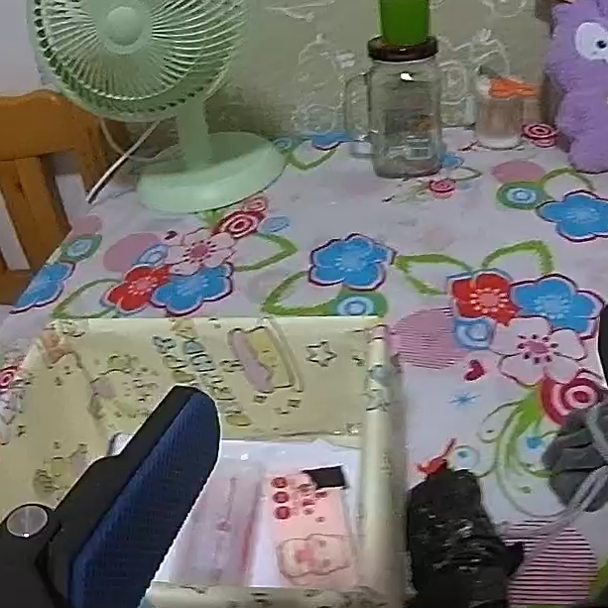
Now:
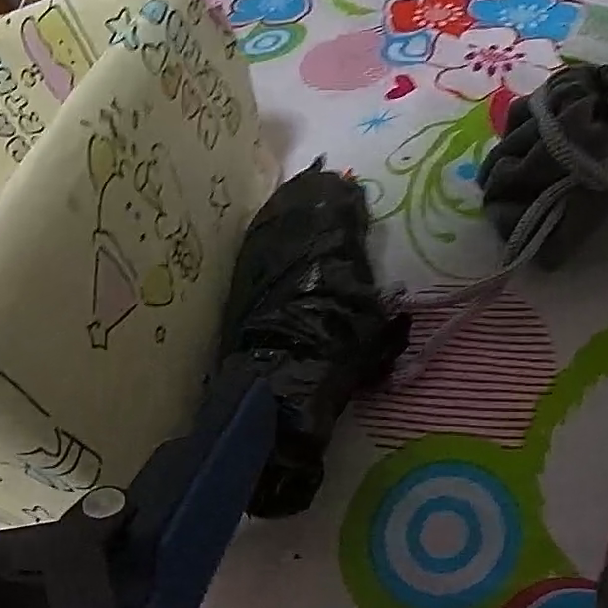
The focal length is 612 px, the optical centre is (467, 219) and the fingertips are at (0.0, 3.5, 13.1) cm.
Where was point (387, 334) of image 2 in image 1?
[513, 555]
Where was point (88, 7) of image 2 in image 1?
[294, 334]
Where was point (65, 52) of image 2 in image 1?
[268, 358]
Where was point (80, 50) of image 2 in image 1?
[282, 360]
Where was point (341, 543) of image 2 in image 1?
out of view
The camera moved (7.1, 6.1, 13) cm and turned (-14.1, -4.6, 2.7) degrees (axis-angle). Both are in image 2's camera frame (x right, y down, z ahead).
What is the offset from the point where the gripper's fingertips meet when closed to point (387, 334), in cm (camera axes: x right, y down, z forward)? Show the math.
Match in image 1: (513, 555)
Lens distortion: significant, but it mostly cancels in the depth
With the camera's turn undone = (513, 555) rotated by (14.1, 4.6, -2.7) degrees = (567, 378)
Shift in x = 567 - 387 = 180 px
Pixels from centre = 567 - 467 = 100 px
Depth = (focal length · move right - pixels from centre · move ahead) / shift = (612 · 7.1 - 100 · 13) / 180 = (4345.2 - 1300) / 180 = 3045.2 / 180 = 16.9 cm
Right of the camera = (x - centre x) · depth / focal length = (387 - 467) · 16.9 / 612 = -2.2 cm
Down from the camera = (y - centre y) · depth / focal length = (334 - 219) · 16.9 / 612 = 3.2 cm
Offset = (right, down, depth) - fingertips = (-2.2, 3.2, 16.9) - (0.0, 3.5, 13.1) = (-2.2, -0.3, 3.8) cm
If I closed now, would that point be between the fingertips? no
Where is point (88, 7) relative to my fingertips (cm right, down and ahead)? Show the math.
Match in image 1: (294, 334)
Lens distortion: too large to triangulate
Depth ≈ 17.5 cm
Right of the camera ≈ -13.3 cm
Down from the camera ≈ -7.4 cm
Offset = (right, down, depth) - fingertips = (-13.3, -7.4, 17.5) - (0.0, 3.5, 13.1) = (-13.3, -10.9, 4.4) cm
If I closed now, would that point be between the fingertips? no
